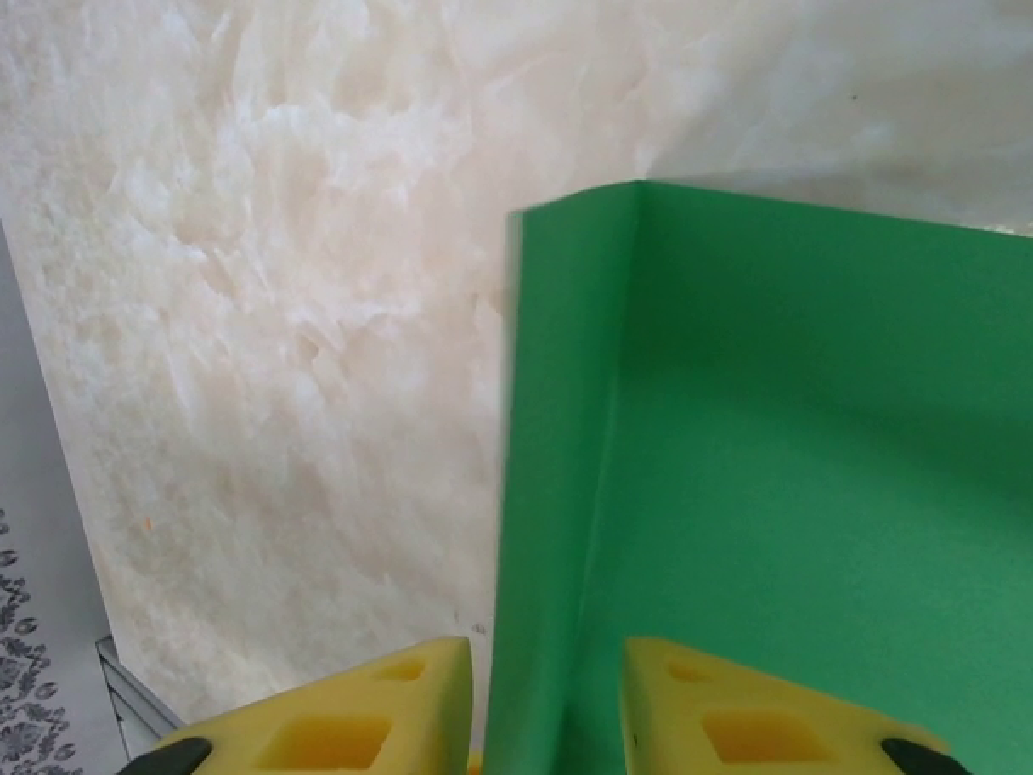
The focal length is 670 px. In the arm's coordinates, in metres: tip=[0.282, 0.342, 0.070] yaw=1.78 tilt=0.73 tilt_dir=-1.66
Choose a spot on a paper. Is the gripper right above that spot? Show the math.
Paper: pixel (799, 493)
Where the gripper would land: (727, 537)
Gap right in the image: about 0.014 m
Gap up in the image: about 0.012 m
Image right, in the arm's axes = (cos(yaw), sin(yaw)) = (cos(1.78), sin(1.78)) = (-0.208, 0.978)
Image up, in the arm's axes = (-sin(yaw), cos(yaw)) = (-0.978, -0.208)
Move = gap right * image right + gap up * image up = 0.014 * (-0.208, 0.978) + 0.012 * (-0.978, -0.208) = (-0.015, 0.011) m
Target = tip + move = (0.282, 0.342) + (-0.015, 0.011) = (0.267, 0.353) m
Distance to move = sqrt((-0.015)^2 + 0.011^2) = 0.019 m
Lined up (within 0.02 m)? 0.019 < 0.02, so yes
